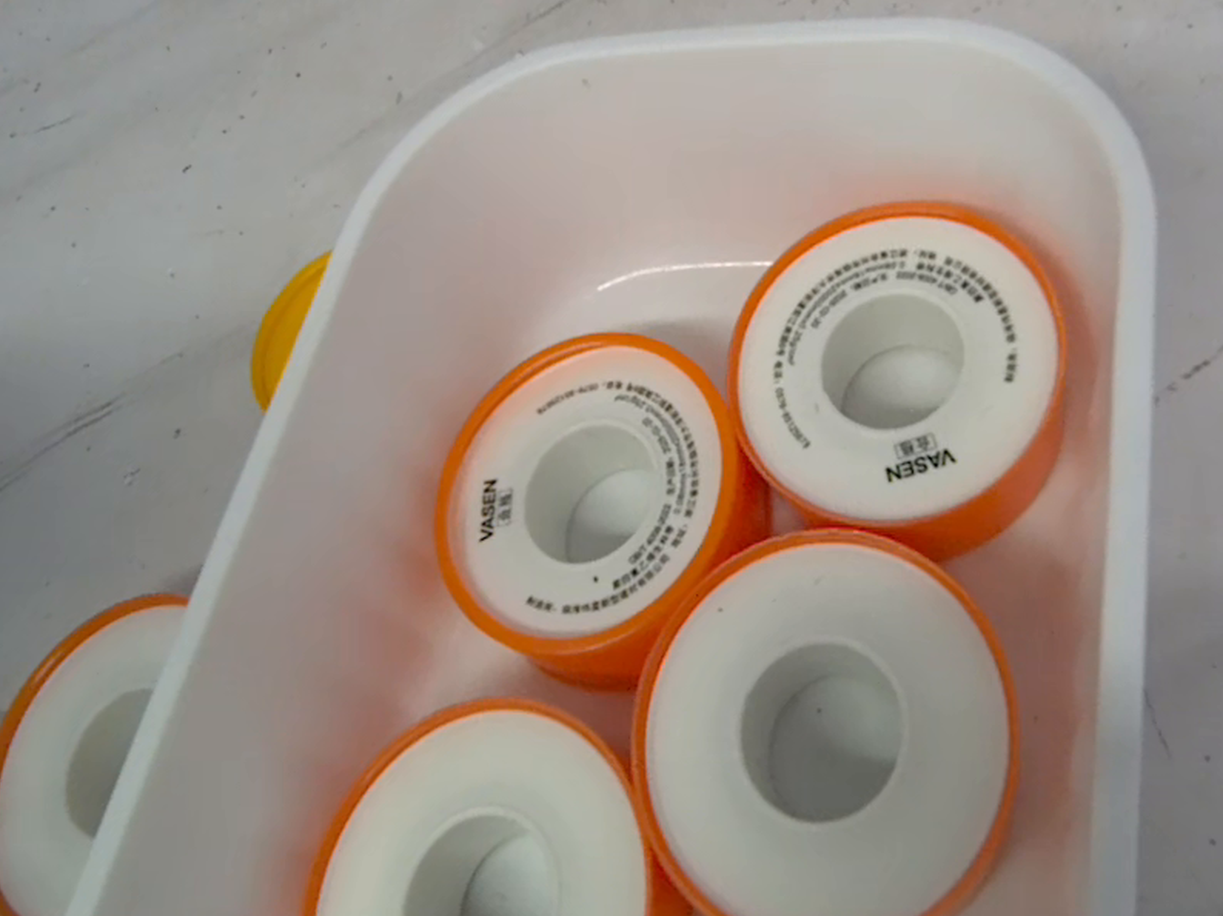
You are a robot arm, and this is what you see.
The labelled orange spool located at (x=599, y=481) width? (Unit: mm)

roughly 70 mm

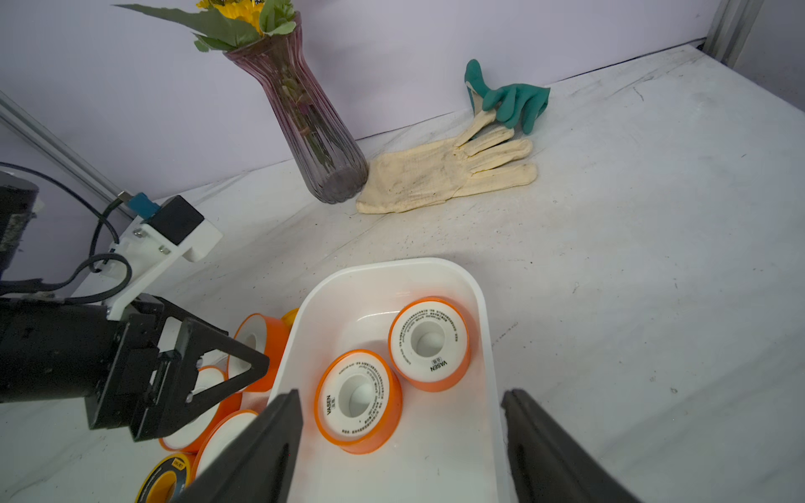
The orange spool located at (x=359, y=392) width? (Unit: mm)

roughly 75 mm

